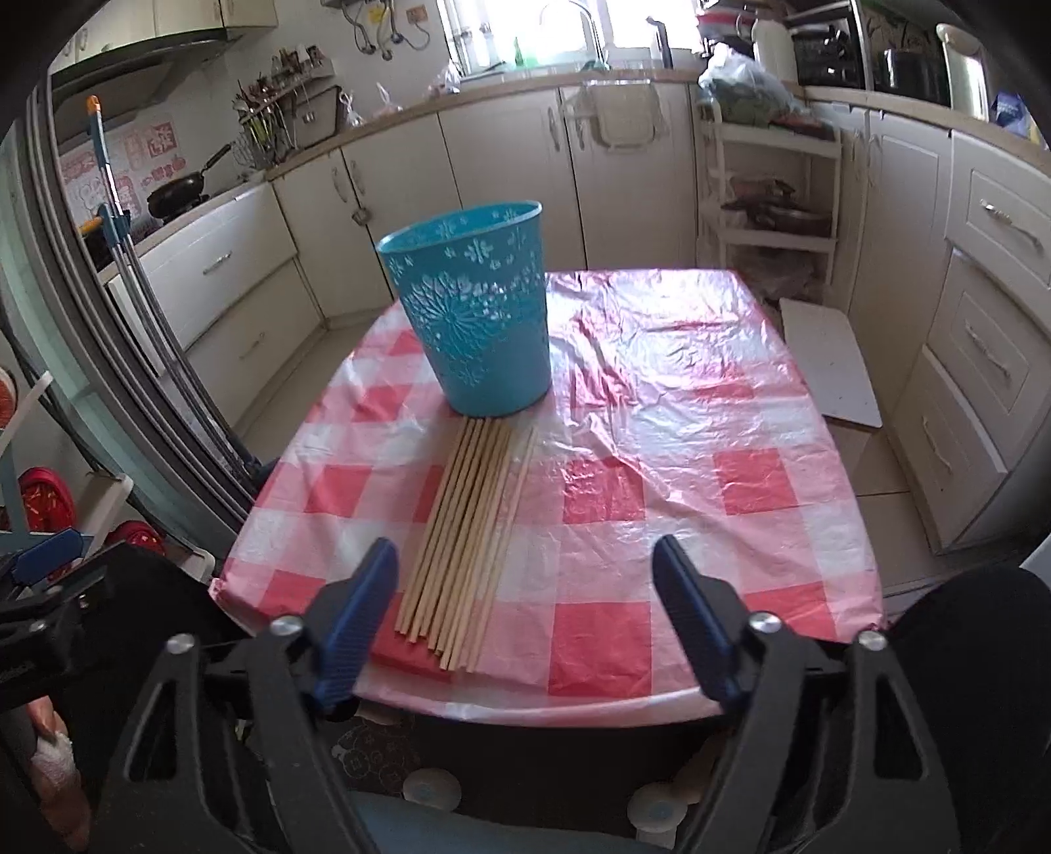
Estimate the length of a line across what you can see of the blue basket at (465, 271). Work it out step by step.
Actual size ≈ 10.3 cm
Opposite edges: (412, 326), (546, 300)
Size in the image = sqrt((546 - 412)^2 + (326 - 300)^2) = 136 px
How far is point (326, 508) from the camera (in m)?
0.28
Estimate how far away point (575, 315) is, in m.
0.42
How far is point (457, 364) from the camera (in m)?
0.30
